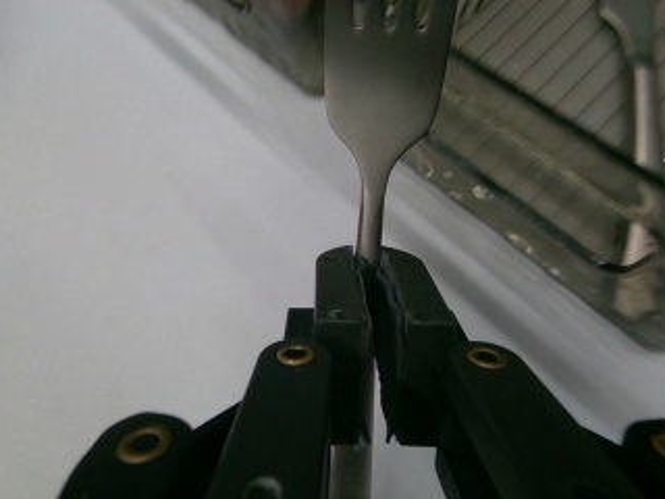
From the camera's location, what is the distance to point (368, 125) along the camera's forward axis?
0.095 m

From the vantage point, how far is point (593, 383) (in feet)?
0.537

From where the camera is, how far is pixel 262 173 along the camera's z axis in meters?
0.204

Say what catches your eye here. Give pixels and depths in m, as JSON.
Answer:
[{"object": "silver metal fork", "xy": [385, 94], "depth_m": 0.094}]

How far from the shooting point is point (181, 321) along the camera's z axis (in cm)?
18.6

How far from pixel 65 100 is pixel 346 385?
0.775 ft

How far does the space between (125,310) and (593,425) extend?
186mm

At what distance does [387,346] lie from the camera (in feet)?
0.275

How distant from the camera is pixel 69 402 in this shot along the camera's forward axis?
0.593 feet

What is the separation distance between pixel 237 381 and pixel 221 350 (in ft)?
0.047

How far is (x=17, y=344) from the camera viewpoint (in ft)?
0.630

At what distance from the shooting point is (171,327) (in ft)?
0.610

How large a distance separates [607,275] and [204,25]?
0.725ft

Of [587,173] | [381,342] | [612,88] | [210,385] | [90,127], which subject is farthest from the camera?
[90,127]

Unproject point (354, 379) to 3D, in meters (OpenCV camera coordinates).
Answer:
(0.004, 0.022, 0.076)

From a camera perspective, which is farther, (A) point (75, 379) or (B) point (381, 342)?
(A) point (75, 379)

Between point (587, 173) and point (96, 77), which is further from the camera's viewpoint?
point (96, 77)

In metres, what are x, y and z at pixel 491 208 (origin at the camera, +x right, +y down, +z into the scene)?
(0.059, -0.015, 0.171)
